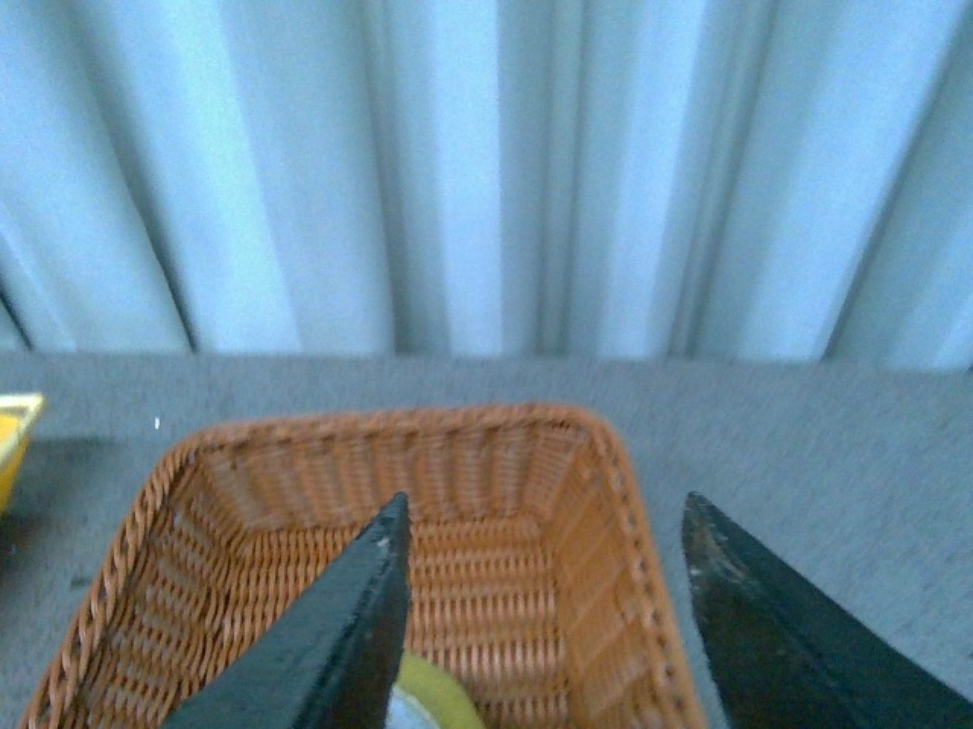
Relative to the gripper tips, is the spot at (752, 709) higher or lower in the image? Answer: lower
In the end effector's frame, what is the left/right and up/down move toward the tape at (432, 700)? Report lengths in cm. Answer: 2.8 to the left, 14.5 down
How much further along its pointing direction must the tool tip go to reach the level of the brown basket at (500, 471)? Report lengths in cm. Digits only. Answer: 19.4
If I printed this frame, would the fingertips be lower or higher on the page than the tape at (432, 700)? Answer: higher
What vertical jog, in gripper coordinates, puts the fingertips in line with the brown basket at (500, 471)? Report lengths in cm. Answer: 15.2 down
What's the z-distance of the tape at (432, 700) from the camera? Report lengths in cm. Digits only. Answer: 22.0
